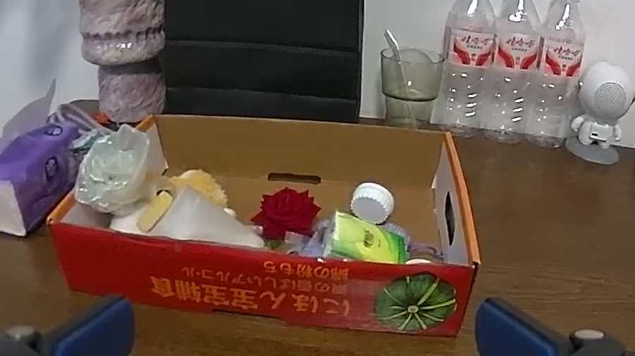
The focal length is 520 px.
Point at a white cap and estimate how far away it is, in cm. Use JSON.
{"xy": [373, 201], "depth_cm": 49.0}
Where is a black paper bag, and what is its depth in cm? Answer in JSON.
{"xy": [263, 7], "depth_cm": 62.0}
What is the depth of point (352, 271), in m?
0.350
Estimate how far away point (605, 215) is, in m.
0.529
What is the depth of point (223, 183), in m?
0.580
